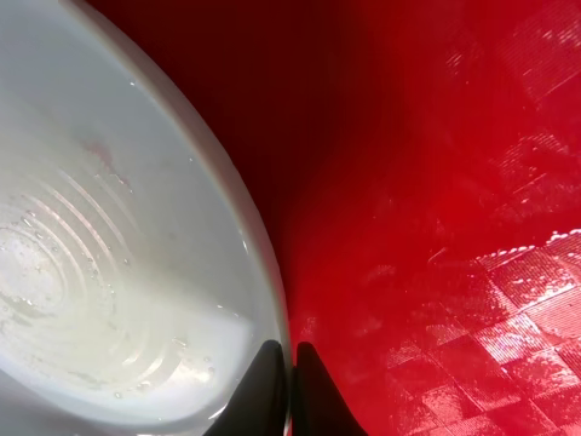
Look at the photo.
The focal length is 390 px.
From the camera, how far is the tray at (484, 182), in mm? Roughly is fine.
around 77mm
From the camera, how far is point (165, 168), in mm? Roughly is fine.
around 89mm
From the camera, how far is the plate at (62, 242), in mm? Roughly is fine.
around 109mm
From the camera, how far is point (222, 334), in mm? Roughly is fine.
around 110mm
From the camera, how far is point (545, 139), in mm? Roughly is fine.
around 70mm
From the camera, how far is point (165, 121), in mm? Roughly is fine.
around 83mm
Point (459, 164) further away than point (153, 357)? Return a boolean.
false
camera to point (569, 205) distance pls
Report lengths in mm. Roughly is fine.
around 74mm
